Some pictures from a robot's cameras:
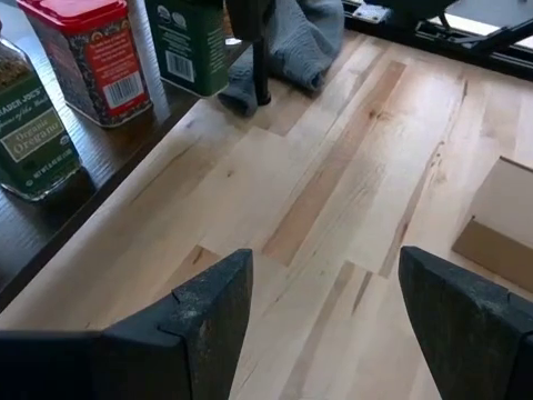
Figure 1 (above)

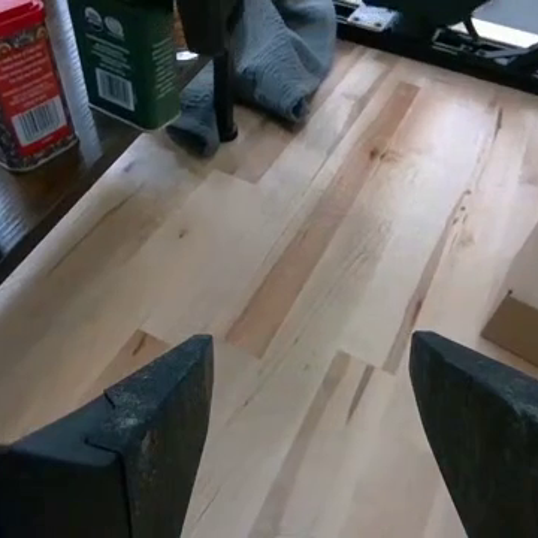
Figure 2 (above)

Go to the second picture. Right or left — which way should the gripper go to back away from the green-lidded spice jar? right
